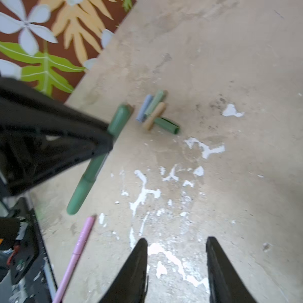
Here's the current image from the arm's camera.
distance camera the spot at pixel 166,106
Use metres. 0.327 m
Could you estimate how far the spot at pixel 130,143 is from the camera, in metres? 0.345 m
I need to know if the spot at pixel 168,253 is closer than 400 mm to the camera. yep
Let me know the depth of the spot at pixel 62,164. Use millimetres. 143 mm
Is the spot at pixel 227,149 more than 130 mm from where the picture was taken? yep
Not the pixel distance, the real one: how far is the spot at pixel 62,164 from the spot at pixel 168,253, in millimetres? 163 mm
